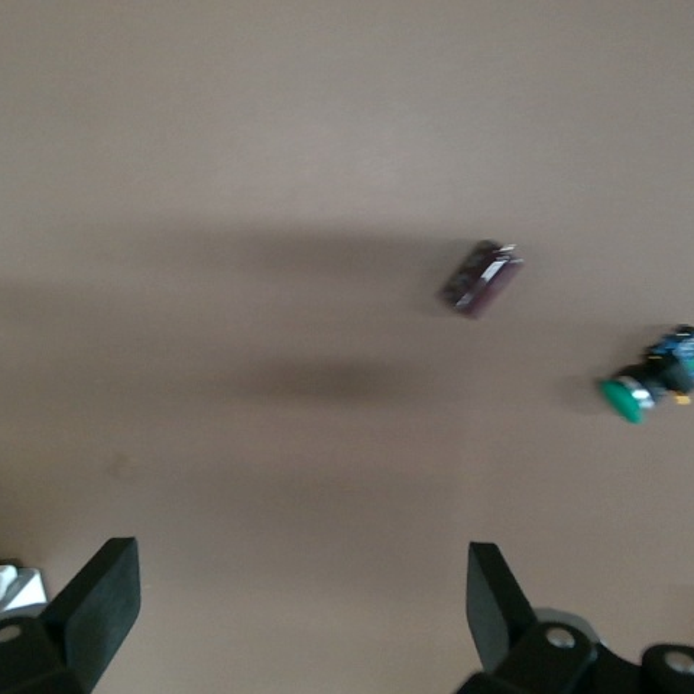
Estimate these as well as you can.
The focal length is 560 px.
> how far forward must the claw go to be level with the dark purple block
~23.0 cm
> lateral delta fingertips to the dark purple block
right by 11.3 cm
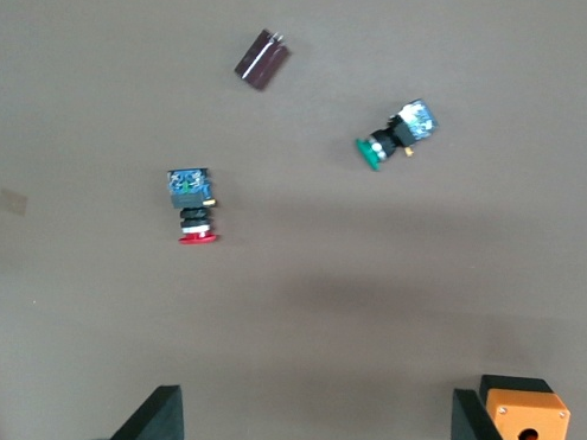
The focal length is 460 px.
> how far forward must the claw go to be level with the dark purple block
~30.4 cm
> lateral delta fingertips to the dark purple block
left by 6.7 cm
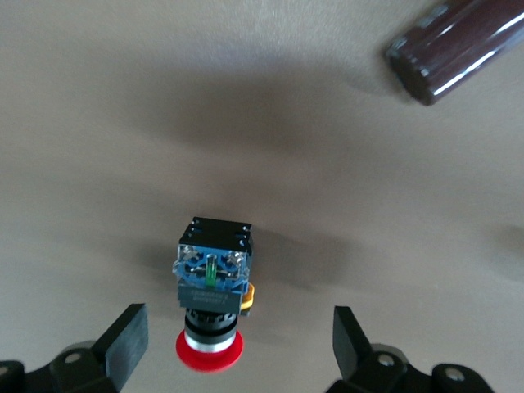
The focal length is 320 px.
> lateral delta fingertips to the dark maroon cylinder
right by 8.0 cm
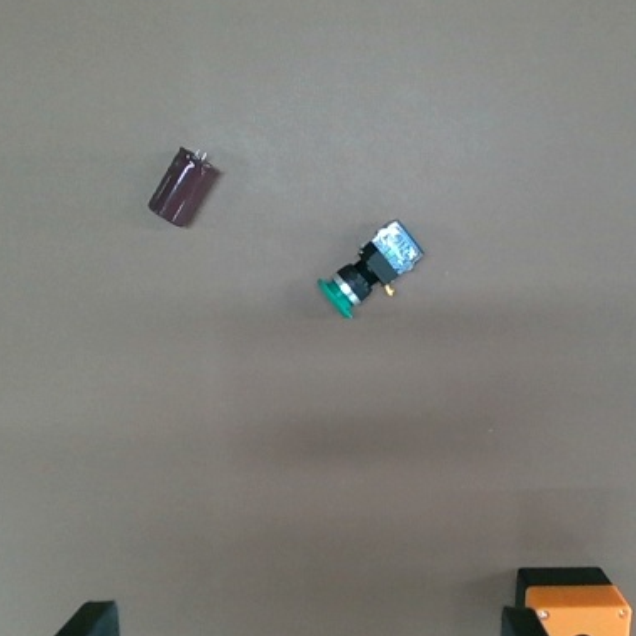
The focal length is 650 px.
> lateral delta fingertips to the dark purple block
left by 10.7 cm
